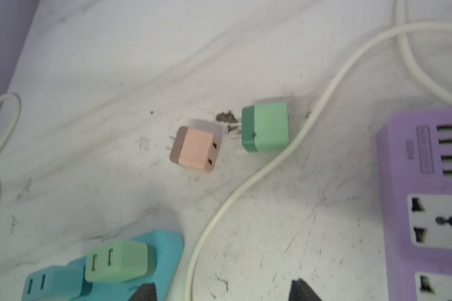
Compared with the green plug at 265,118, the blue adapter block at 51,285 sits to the left in the photo.
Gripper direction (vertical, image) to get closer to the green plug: up.
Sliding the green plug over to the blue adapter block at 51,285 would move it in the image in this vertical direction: down.
